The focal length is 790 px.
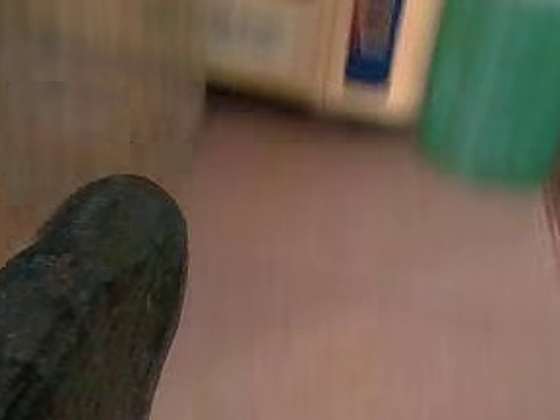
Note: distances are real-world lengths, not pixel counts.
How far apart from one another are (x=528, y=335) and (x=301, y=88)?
0.13 metres

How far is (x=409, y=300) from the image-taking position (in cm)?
24.3

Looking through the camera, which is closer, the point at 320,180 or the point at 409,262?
the point at 409,262

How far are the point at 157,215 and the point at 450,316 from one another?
0.539ft

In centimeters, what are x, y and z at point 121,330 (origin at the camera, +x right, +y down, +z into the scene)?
(-1.6, 1.2, 8.1)

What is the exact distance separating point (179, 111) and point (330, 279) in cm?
8.3

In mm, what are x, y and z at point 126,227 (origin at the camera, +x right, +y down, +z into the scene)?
(-16, 2, 88)

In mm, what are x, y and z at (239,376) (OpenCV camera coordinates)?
(-10, 44, 211)

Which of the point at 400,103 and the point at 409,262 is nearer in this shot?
the point at 409,262

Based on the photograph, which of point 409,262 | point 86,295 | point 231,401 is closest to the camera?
point 86,295

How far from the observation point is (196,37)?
281mm

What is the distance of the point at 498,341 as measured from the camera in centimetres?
23.1

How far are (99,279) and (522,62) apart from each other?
235 mm

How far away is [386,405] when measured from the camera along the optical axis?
206 millimetres

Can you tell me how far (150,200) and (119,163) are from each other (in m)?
0.18

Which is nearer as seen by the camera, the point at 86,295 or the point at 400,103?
the point at 86,295

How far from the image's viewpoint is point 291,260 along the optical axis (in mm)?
255

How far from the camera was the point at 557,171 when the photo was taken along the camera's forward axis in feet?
1.04

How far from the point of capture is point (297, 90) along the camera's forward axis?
30.7cm

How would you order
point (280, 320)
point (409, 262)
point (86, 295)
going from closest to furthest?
point (86, 295), point (280, 320), point (409, 262)

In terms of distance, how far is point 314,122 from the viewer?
33.0 centimetres

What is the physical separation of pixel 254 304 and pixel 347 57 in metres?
0.11

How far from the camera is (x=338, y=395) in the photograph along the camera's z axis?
0.681 feet
